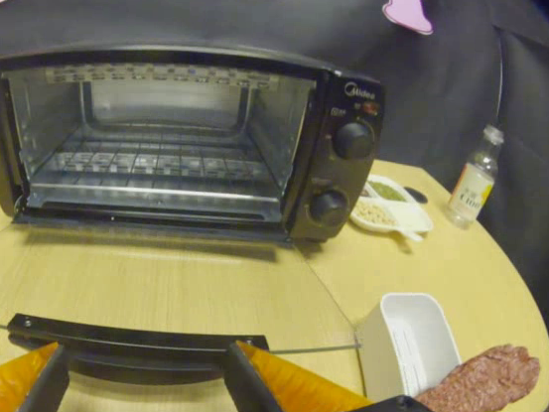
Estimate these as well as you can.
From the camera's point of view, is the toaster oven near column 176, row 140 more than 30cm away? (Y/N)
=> Y
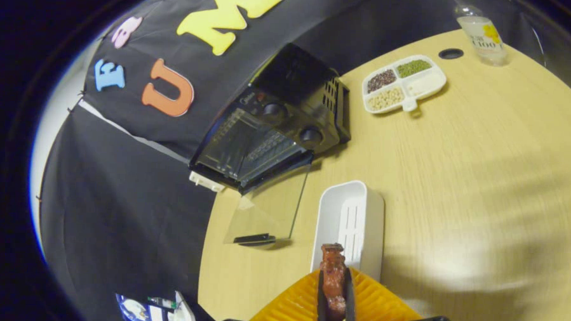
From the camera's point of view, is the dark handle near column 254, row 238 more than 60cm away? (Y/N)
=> N
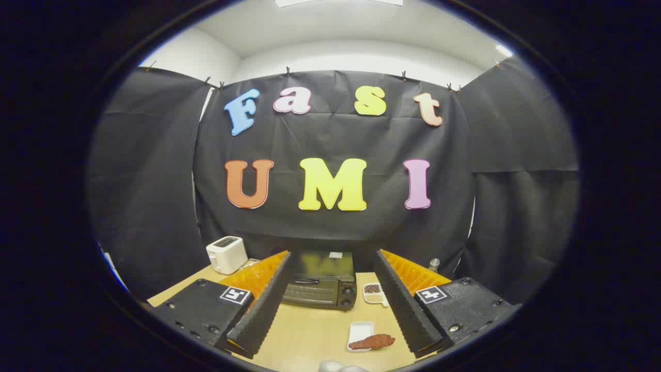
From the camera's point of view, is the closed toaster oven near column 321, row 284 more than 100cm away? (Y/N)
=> N
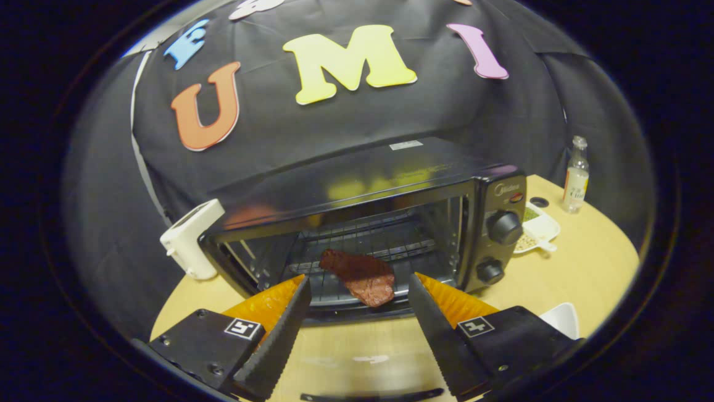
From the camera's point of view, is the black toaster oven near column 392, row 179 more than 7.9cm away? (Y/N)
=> Y
